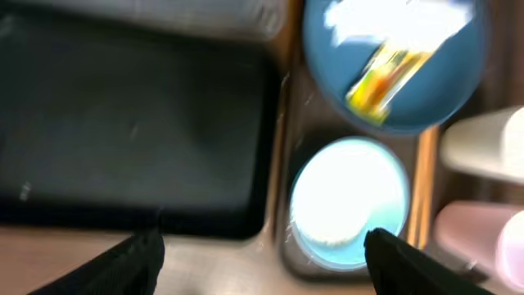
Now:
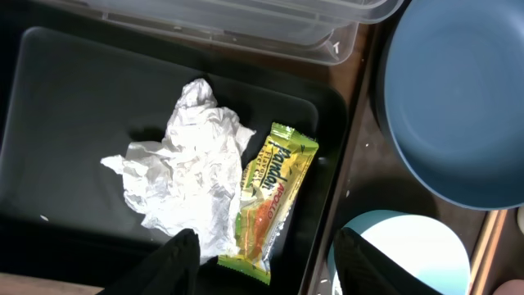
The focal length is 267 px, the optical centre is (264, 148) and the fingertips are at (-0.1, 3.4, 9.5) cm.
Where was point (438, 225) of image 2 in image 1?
[372, 151]
